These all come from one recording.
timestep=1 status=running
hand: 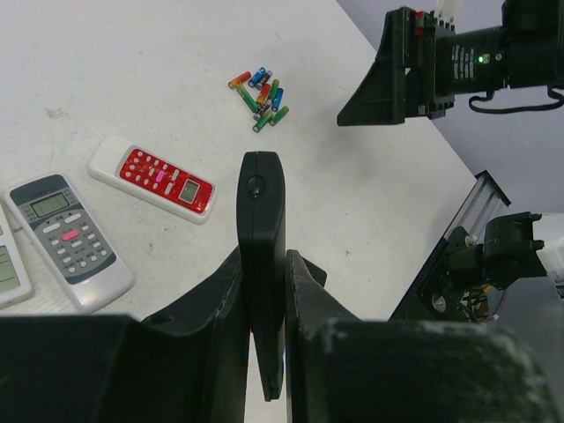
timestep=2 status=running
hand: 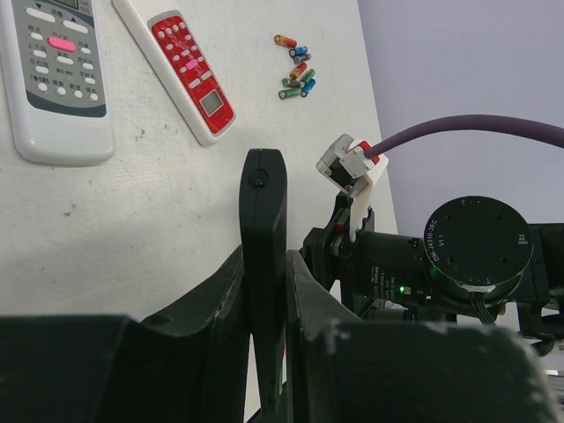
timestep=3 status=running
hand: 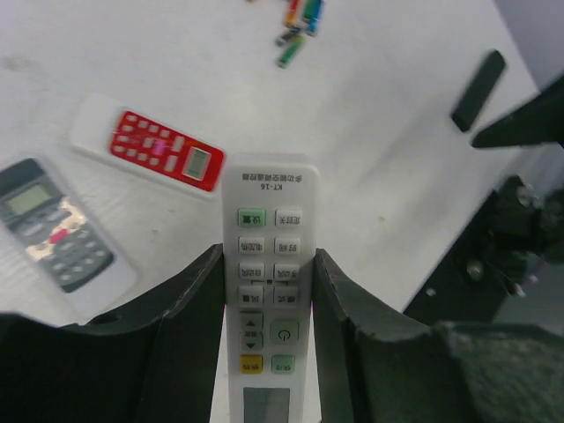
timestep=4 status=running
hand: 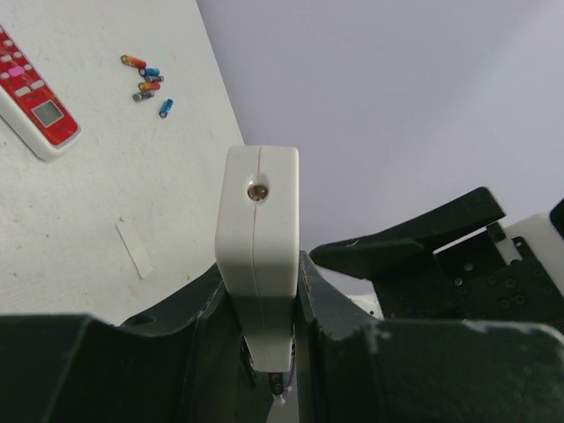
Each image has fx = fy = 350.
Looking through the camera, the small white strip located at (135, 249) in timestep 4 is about 0.36m away.
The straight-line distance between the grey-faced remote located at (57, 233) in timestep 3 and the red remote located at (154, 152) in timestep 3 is 0.10m.
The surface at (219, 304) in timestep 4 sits 0.09m from the camera.
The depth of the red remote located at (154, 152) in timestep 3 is 0.30m.
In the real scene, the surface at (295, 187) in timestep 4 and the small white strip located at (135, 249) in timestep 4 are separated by 0.31m, point to point.
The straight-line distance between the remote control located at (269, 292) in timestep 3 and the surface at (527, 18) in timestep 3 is 0.69m.
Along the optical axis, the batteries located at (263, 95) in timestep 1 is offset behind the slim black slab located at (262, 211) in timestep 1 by 0.42m.
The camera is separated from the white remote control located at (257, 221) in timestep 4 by 0.08m.
